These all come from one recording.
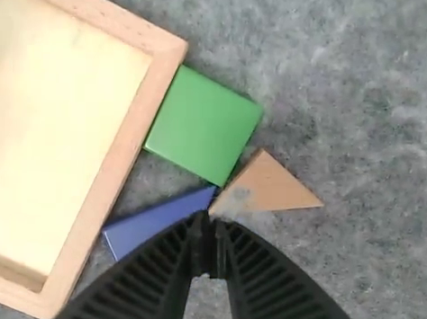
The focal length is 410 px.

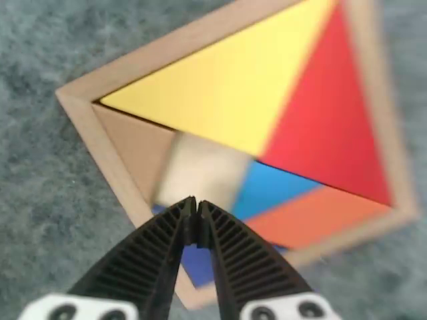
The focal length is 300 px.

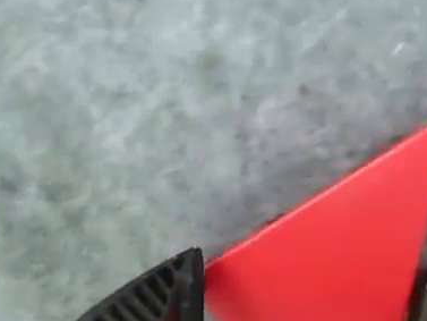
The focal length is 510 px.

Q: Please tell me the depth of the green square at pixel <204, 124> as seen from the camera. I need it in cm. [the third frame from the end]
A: 16.3
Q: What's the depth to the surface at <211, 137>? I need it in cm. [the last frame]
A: 12.2
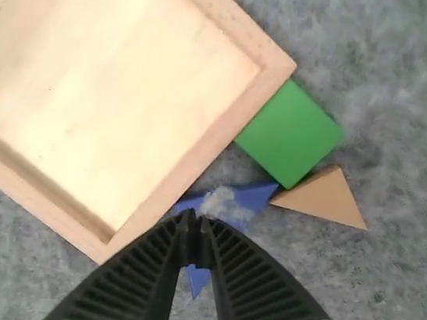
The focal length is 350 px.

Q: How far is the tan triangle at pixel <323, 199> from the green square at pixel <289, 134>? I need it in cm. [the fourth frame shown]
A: 3.4
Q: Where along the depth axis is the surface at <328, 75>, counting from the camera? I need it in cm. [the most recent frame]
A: 15.8
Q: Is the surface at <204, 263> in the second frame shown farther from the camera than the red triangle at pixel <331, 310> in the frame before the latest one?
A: Yes.
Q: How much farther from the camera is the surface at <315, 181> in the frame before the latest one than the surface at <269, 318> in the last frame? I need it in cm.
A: 3.5
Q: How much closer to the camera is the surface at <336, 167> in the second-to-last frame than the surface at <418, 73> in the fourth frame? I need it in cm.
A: 4.4
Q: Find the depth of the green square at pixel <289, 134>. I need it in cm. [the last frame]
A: 15.9
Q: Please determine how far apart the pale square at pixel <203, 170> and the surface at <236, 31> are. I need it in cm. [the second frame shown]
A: 5.9
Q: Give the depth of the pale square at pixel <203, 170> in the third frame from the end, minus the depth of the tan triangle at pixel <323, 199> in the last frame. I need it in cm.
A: -2.8
